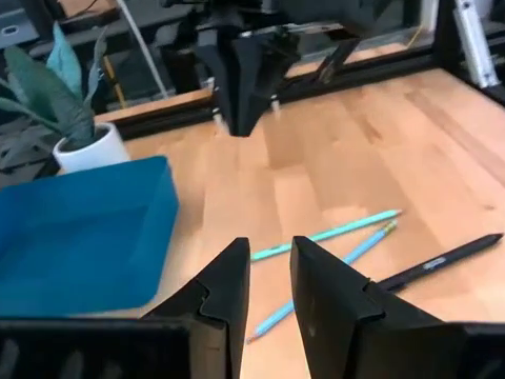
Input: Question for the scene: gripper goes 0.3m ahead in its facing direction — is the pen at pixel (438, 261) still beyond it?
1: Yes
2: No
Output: 2: No
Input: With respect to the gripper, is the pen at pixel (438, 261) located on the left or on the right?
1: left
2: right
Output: 2: right
